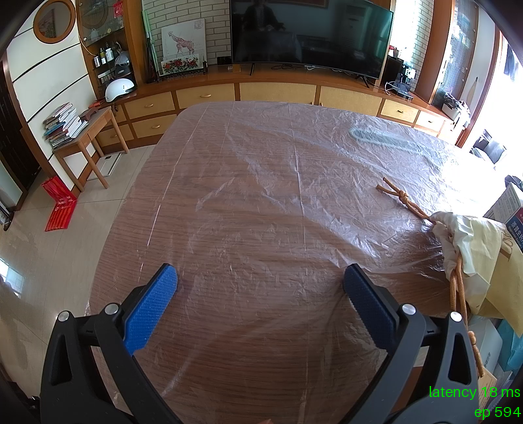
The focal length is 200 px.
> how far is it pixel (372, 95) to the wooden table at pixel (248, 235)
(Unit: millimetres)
Around 1637 mm.
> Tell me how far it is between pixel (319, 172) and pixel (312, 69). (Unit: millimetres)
Around 1665 mm.
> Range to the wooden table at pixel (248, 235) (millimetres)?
Around 121 mm.
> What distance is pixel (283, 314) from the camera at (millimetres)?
Around 94 mm.
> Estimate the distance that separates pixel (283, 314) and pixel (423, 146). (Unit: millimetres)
Around 278 mm.
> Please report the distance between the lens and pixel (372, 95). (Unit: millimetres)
Around 1157 mm.
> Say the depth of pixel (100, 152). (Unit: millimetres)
Around 1345 mm.
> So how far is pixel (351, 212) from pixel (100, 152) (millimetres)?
Around 2026 mm.
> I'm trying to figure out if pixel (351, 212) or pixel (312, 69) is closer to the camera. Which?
Pixel (351, 212).
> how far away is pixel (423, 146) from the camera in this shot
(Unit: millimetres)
Around 197 mm.
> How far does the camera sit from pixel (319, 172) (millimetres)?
Around 154 mm.
